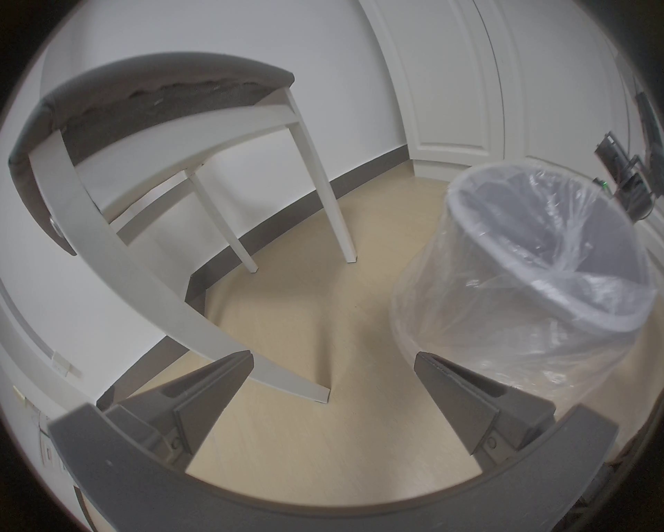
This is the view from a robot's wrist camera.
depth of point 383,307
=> Around 35.4 centimetres.
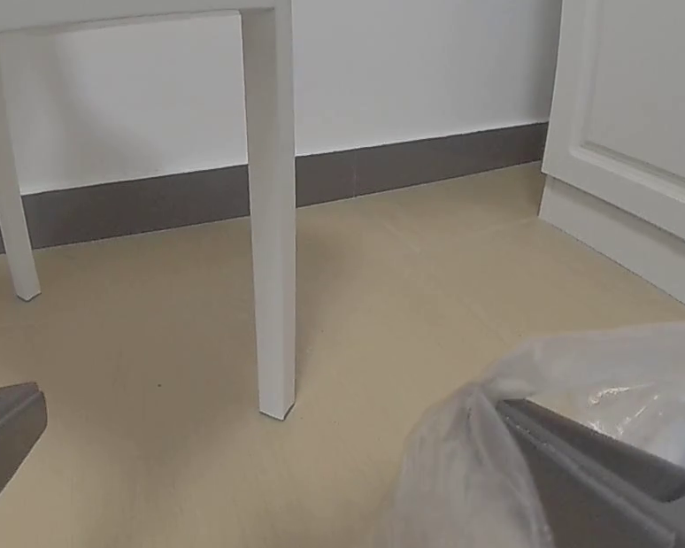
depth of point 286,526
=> Around 33.9 centimetres.
